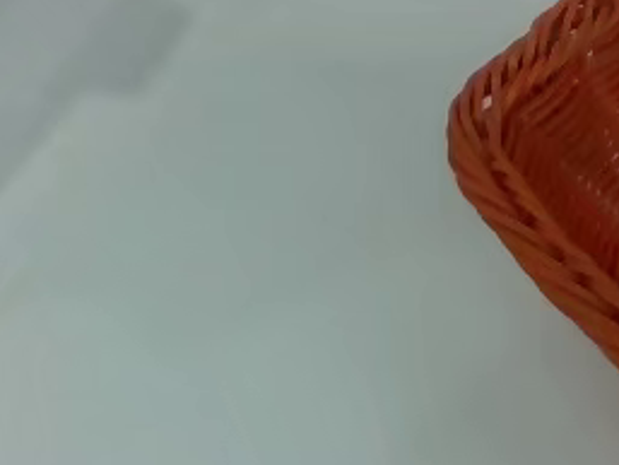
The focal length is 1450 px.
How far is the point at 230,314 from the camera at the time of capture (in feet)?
1.655

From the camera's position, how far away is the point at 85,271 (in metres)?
0.532

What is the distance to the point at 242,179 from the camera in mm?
540

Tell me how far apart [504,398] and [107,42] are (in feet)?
0.784

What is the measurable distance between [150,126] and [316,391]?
14.3cm

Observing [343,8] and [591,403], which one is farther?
[343,8]

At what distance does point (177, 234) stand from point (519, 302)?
131 mm

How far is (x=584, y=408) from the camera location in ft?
1.470

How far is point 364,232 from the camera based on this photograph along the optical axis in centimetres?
51.1

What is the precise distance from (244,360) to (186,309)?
1.27 inches

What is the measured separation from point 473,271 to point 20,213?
0.583ft

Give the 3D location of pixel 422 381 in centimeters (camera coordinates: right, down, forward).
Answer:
(3.7, 4.8, 46.9)

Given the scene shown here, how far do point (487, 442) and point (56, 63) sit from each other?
0.833ft

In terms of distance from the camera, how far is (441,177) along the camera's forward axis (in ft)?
1.697

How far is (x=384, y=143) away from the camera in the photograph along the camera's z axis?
533mm

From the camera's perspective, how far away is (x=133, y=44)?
59.5 centimetres

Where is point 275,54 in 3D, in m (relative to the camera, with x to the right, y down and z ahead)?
(-0.013, -0.069, 0.573)

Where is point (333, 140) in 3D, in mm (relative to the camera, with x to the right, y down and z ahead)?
(9, -34, 540)

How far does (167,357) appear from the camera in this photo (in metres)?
0.500
